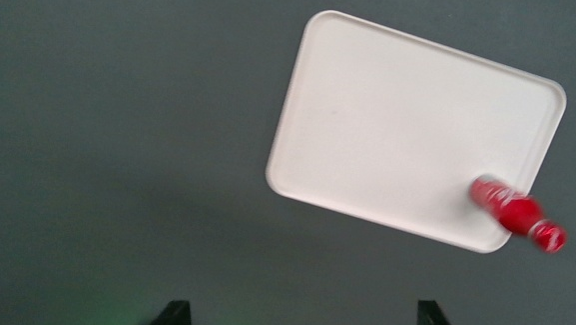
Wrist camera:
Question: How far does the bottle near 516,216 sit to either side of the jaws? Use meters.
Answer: Just about 0.219 meters right.

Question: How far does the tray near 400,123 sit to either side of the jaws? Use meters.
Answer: Just about 0.116 meters right.

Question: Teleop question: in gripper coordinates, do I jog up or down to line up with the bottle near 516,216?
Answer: It's down in the gripper's frame.

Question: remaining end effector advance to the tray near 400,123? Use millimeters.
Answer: About 399 millimeters, forward only.

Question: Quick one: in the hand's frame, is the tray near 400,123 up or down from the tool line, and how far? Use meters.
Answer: The gripper should go 0.075 meters up.

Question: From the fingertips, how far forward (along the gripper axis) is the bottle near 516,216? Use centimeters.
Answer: Close to 26.4 centimeters.

